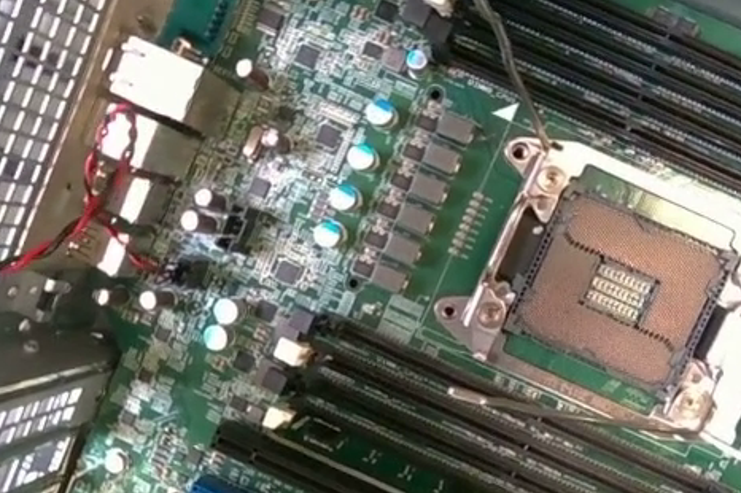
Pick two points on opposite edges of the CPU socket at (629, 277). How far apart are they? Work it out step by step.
Real size ≈ 8.1 cm
Endpoints: (573, 403), (675, 176)
Size in pixels = √((675 − 573)² + (403 − 176)²) = 249 px
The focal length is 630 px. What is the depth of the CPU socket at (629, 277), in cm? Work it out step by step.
Depth = focal length × real size ÷ size in pixels = 630 × 8.1 ÷ 249 = 20.5 cm
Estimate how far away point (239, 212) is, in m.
0.197
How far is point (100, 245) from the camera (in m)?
0.192
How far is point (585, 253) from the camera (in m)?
0.201
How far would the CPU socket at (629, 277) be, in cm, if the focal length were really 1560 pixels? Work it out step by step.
Depth = focal length × real size ÷ size in pixels = 1560 × 8.1 ÷ 249 = 50.7 cm
